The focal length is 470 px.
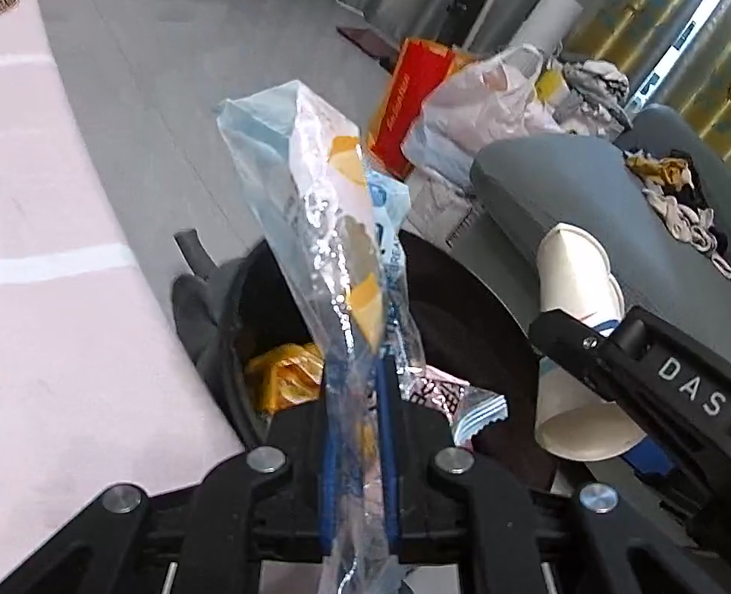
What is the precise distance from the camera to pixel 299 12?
180.1cm

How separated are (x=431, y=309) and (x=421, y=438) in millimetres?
275

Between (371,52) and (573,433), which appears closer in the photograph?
(573,433)

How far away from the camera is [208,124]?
39.59 inches

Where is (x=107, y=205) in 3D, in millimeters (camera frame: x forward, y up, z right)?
(229, 48, -145)

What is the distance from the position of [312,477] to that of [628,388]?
0.307 ft

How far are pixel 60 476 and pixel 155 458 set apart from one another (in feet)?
0.135

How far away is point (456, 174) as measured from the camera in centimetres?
99.5

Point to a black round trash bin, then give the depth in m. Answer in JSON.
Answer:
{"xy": [473, 297], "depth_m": 0.344}

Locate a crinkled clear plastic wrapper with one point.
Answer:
(333, 221)

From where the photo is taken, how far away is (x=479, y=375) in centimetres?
35.2

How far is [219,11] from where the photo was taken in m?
1.458

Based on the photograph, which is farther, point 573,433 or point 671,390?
point 573,433

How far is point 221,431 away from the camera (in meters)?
0.191

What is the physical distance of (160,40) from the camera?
1.151 metres

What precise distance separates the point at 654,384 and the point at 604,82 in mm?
1336

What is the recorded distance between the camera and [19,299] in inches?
6.75

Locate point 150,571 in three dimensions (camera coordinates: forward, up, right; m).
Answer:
(0.059, -0.045, -0.034)

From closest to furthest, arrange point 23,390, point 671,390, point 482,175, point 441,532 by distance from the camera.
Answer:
point 441,532
point 671,390
point 23,390
point 482,175
